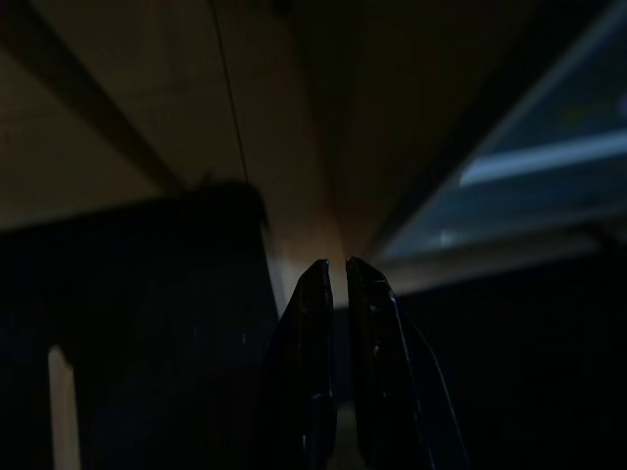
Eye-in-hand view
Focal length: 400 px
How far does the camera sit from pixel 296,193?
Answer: 59.0 cm
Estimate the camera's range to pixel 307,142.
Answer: 61.7 cm
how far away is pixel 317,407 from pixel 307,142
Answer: 57.6 cm
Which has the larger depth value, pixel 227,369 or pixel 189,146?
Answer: Pixel 189,146
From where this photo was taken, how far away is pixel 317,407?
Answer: 6.8 cm
